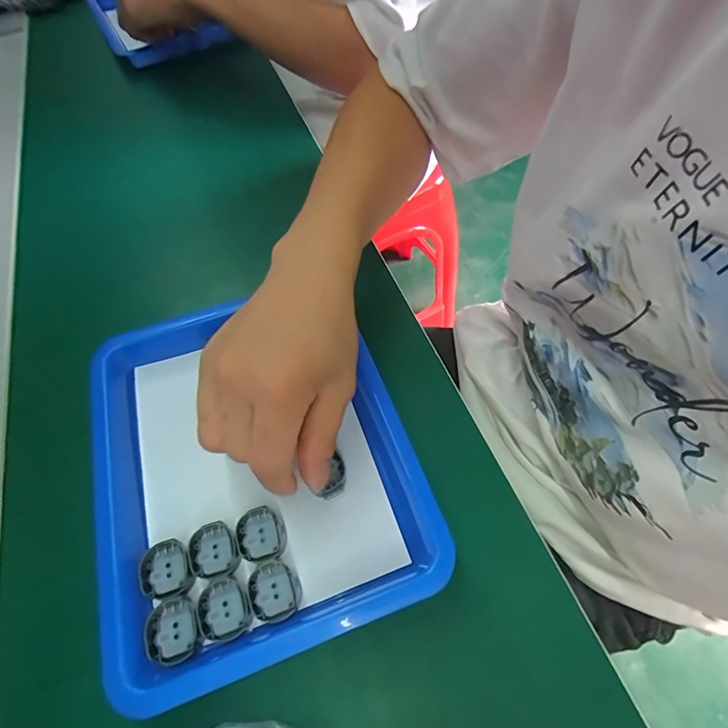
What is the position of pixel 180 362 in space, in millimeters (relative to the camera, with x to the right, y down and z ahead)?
(-133, -1, 312)

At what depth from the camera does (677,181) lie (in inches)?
7.68

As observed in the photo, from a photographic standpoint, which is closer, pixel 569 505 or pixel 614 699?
pixel 614 699

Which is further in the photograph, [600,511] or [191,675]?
[600,511]

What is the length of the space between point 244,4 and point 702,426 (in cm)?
81.7

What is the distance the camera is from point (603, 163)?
233 millimetres

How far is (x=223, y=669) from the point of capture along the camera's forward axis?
0.643 feet

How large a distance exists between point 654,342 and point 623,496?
0.099 metres

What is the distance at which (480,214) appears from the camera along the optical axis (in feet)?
4.327

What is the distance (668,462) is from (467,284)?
1.084 m

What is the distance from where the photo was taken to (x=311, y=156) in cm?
83.8

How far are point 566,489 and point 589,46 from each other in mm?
287

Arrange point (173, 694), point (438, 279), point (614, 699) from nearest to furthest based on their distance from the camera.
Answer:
point (173, 694) → point (614, 699) → point (438, 279)

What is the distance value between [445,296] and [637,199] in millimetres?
830

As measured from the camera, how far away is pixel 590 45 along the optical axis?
0.738ft

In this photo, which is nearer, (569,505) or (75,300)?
(569,505)

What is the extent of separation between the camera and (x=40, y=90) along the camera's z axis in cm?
65.6

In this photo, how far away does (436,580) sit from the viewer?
8.30 inches

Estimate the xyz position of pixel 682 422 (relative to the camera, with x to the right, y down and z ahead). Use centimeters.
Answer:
(17.8, 3.3, 24.0)

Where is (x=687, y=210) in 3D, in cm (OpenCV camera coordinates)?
(14.4, -6.9, 19.2)

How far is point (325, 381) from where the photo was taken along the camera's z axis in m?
0.217

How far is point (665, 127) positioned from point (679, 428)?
0.514ft

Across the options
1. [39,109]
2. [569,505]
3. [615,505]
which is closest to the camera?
[615,505]
